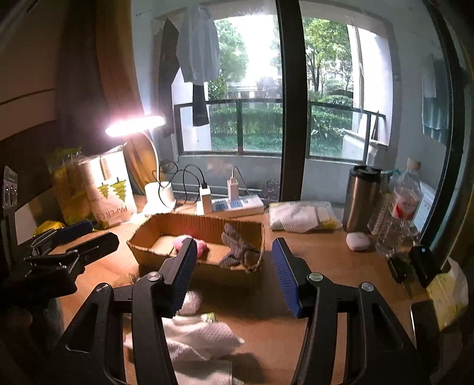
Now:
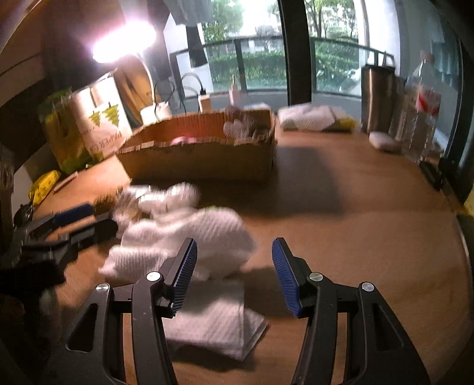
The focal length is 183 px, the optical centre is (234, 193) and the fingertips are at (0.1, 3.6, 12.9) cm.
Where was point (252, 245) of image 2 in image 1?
[239, 343]
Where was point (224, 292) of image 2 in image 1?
[219, 366]
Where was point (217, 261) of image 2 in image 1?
[216, 350]
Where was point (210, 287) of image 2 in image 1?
[210, 363]
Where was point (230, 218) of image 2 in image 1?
[226, 329]
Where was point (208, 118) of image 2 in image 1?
[208, 222]
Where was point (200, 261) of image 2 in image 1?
[205, 350]
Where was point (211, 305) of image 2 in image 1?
[211, 374]
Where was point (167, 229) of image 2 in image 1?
[181, 329]
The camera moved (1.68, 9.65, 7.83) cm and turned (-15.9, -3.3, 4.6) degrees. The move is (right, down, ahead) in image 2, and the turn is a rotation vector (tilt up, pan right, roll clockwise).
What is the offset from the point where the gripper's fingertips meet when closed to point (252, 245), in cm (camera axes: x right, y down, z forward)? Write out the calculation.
Same point in image 1: (239, 343)
Lens distortion: too large to triangulate
Depth ~ 14.9 cm
Right of the camera ~ 1.5 cm
Down from the camera ~ 4.4 cm
Offset = (right, down, depth) - fingertips = (1.5, 4.4, 14.9) - (0.1, 3.6, 12.9) = (1.4, 0.8, 2.0) cm
Is that point where the fingertips would close? no
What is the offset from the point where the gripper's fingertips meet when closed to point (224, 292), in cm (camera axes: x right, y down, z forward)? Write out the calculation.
Same point in image 1: (219, 366)
Lens distortion: large, but it has little effect on this depth
With the camera's turn undone = (219, 366) rotated by (15.9, 3.3, -4.6) degrees = (241, 288)
Parallax in x = 241 - 224 = 17 px
Pixels from centre = 241 - 234 = 7 px
Depth = (focal length * move right - pixels from centre * move ahead) / parallax = (183 * 1.68 - 7 * 7.83) / 17 = (307.44 - 54.81) / 17 = 252.63 / 17 = 14.9 cm
Right of the camera ~ -0.9 cm
Down from the camera ~ 9.0 cm
Offset = (right, down, depth) - fingertips = (-0.9, 9.0, 14.9) - (0.1, 3.6, 12.9) = (-1.0, 5.4, 2.0) cm
Is that point where the fingertips would close? no
